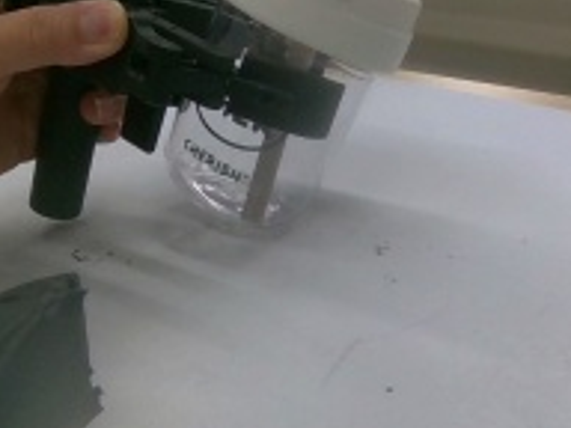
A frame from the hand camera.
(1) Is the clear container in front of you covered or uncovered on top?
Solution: Covered on top
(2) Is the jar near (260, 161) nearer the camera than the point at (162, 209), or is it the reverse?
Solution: That would be the jar near (260, 161).
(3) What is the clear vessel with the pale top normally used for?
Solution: Holding drinks or other contents
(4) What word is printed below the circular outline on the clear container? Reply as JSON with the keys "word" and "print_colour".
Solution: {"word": "CHERISH", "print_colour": "black"}
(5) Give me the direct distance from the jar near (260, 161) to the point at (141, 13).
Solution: Roughly 6.9 centimeters.
